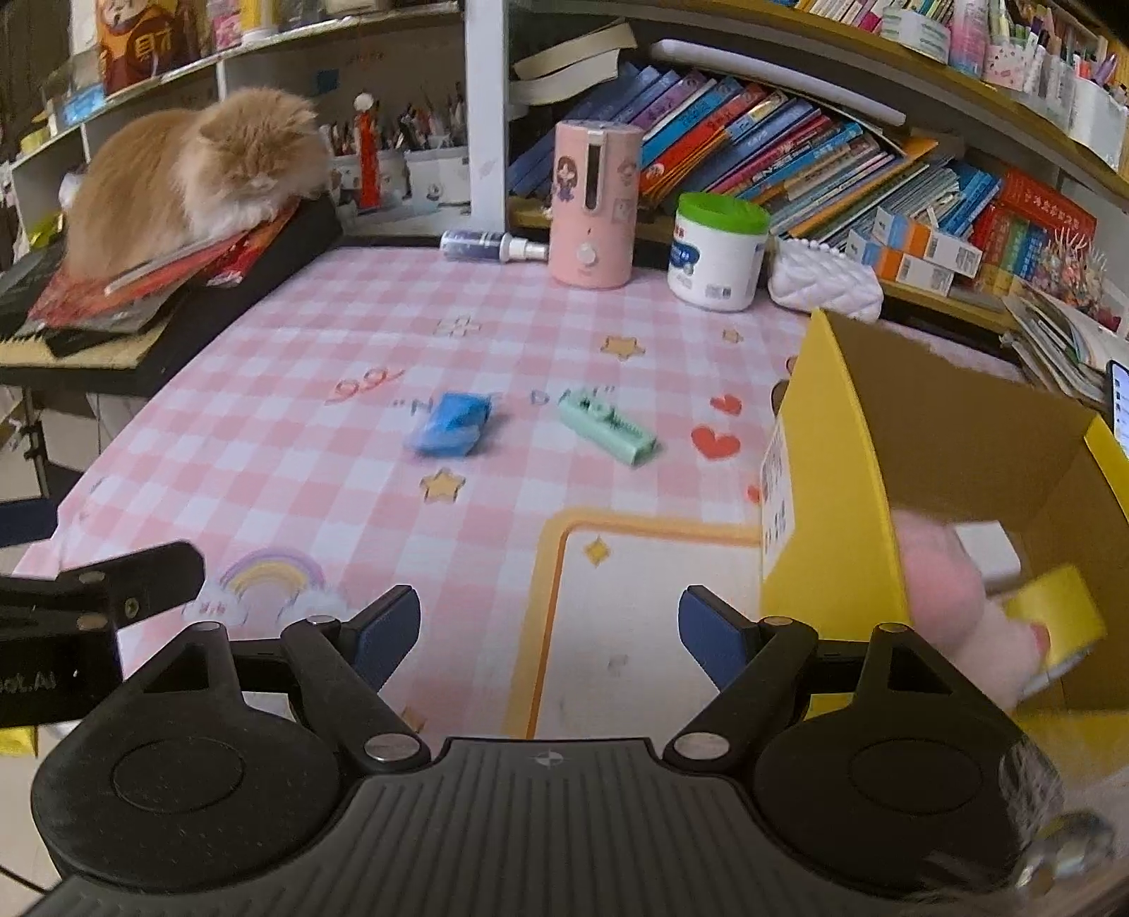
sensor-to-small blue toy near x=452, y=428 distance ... 31cm
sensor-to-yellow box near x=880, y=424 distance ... 27cm
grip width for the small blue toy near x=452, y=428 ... 5cm
